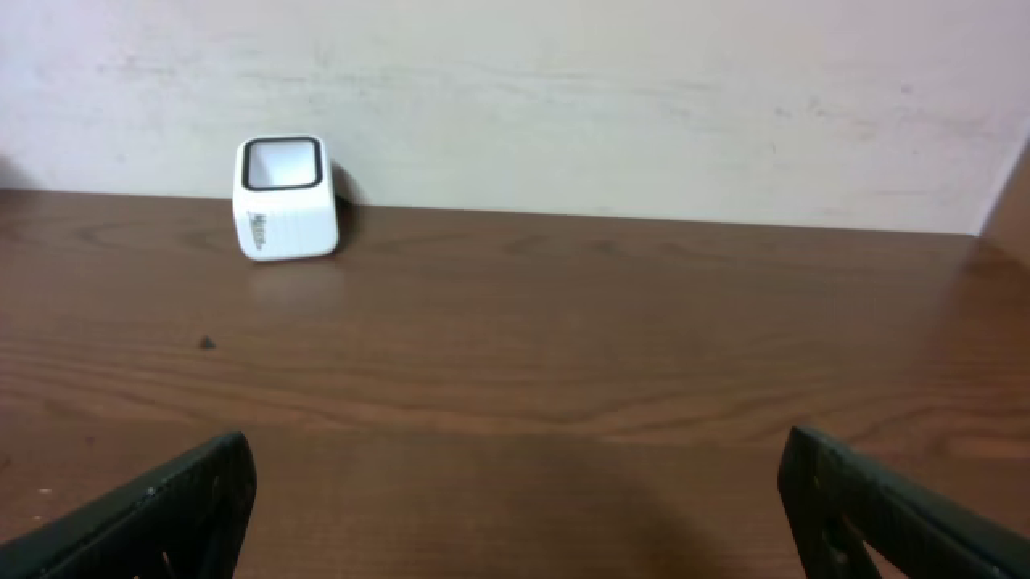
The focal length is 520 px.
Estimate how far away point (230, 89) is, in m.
0.55
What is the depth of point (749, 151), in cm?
55.6
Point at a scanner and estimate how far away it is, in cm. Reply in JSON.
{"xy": [285, 197], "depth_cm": 46.3}
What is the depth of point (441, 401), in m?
0.34
